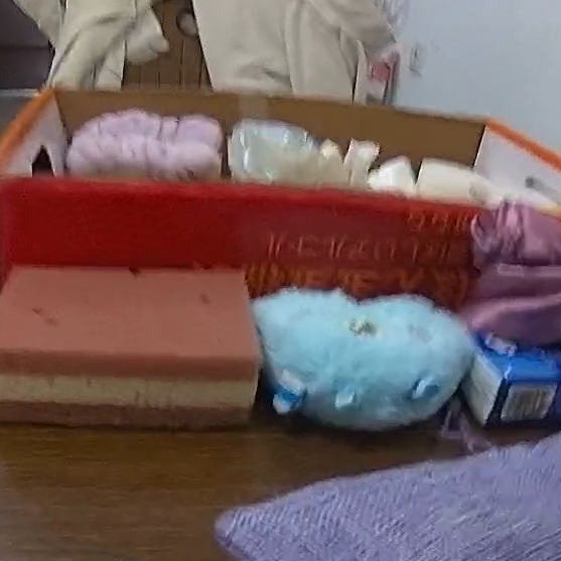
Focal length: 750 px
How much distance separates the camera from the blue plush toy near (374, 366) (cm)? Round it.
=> 26 cm.
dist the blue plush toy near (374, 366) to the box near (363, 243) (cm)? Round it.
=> 8 cm.
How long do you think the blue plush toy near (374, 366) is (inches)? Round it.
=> 3 in.
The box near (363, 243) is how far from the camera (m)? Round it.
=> 0.32 m.
